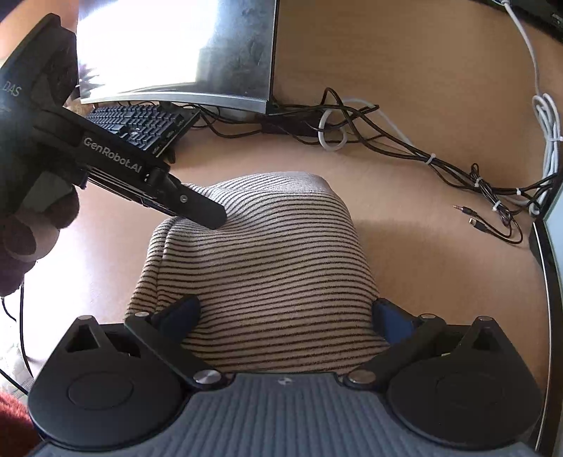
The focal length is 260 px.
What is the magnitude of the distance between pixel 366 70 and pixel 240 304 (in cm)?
37.2

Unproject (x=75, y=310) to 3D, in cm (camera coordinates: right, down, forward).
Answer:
(-19.9, 7.0, 18.1)

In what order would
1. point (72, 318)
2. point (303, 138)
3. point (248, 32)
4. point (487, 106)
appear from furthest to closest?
point (303, 138) → point (487, 106) → point (248, 32) → point (72, 318)

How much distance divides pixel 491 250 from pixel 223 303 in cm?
28.9

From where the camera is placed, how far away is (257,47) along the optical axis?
0.720 feet

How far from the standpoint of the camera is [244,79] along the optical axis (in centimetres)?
25.1

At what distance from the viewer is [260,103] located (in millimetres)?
255

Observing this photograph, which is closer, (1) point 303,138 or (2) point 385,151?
(2) point 385,151

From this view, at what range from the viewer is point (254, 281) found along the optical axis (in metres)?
0.13

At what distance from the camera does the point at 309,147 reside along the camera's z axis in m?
0.39

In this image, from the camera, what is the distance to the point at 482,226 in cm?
25.7

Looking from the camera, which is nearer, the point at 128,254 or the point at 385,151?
the point at 128,254

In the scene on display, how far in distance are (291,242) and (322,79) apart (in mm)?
347

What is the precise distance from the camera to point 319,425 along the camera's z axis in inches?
1.68

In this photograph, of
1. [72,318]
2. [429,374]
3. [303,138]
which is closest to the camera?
[429,374]

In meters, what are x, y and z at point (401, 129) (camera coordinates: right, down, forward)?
(0.172, -0.161, 0.352)

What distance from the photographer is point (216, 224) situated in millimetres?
148

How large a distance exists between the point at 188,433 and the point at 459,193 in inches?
15.37

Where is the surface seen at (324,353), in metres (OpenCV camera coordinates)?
(0.017, 0.053, 0.110)

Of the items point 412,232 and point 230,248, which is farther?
point 412,232

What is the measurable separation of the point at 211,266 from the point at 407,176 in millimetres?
301

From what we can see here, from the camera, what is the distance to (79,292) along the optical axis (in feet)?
0.64

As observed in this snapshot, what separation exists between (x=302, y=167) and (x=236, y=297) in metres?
0.25
